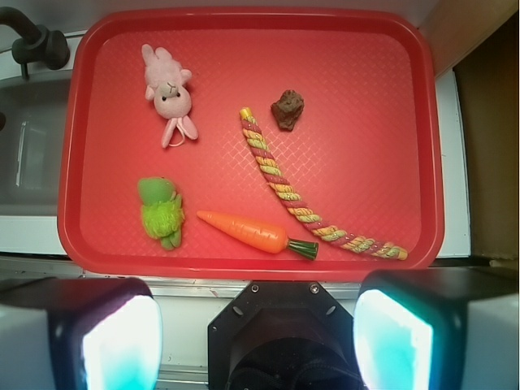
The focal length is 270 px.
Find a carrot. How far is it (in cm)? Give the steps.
Position in the image: (252, 232)
Edges: (205, 221), (317, 250)
Apparent span = √((317 − 205)² + (250 − 221)²) = 116 px
Real span ≈ 12.5 cm
Depth = focal length × real span ÷ apparent span = 270 × 12.5 ÷ 116 = 29.1 cm
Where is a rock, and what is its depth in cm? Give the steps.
Position in the image: (288, 109)
Edges: (278, 124), (296, 92)
Apparent span = √((296 − 278)² + (124 − 92)²) = 37 px
Real span ≈ 4.0 cm
Depth = focal length × real span ÷ apparent span = 270 × 4.0 ÷ 37 = 29.2 cm
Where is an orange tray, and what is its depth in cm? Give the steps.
Position in the image: (407, 122)
Edges: (65, 137), (439, 150)
Apparent span = √((439 − 65)² + (150 − 137)²) = 374 px
Real span ≈ 42.8 cm
Depth = focal length × real span ÷ apparent span = 270 × 42.8 ÷ 374 = 30.9 cm
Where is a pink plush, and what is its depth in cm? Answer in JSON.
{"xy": [170, 94], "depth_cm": 28.6}
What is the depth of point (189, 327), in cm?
29.9
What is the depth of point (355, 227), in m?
0.295
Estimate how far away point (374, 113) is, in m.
0.304
